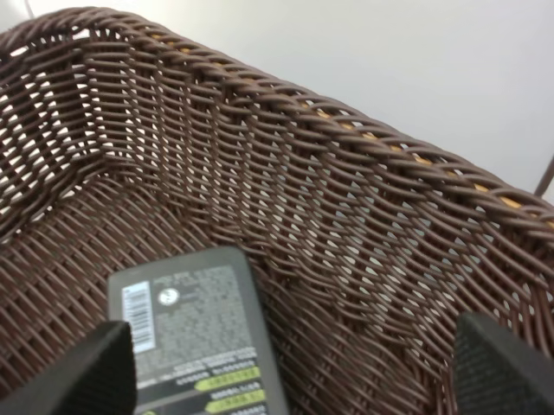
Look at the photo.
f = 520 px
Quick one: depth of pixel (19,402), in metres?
0.085 m

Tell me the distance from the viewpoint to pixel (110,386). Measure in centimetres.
10.5 cm

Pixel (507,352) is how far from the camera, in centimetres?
9.5 cm

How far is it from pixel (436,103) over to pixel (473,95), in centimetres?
2.5 cm

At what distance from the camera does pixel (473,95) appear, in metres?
0.341 m

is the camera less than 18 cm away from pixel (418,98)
No

